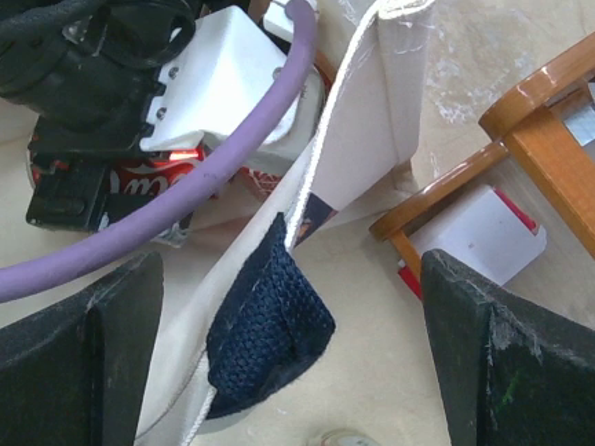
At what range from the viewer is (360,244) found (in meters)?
0.356

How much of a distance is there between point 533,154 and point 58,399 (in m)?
0.173

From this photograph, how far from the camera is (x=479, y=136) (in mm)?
362

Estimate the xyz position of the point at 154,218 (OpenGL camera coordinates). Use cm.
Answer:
(-3.9, 0.1, -14.7)

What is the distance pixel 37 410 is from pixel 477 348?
0.251 feet

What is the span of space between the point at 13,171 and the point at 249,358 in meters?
0.327

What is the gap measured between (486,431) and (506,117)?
12.7cm

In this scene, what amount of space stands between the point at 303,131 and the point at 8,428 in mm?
168

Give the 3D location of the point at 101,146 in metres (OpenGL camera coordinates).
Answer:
(-0.088, 0.034, -0.240)

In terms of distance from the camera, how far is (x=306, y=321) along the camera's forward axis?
0.119m

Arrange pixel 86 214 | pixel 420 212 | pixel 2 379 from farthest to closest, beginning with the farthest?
1. pixel 420 212
2. pixel 86 214
3. pixel 2 379

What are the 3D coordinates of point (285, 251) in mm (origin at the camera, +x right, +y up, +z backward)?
(-3, -6, -118)

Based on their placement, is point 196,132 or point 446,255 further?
point 196,132

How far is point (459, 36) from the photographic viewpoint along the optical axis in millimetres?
375

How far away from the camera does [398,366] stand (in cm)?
34.2

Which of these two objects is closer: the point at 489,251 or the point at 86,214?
the point at 86,214

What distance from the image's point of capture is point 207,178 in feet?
0.499

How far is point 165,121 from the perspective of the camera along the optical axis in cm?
22.0

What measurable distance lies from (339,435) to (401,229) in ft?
0.405

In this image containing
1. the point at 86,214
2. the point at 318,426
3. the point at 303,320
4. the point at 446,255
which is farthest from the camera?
the point at 318,426

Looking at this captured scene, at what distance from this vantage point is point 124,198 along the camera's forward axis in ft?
0.840

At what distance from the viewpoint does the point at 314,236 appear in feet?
1.179

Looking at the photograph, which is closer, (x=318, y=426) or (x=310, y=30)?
(x=310, y=30)
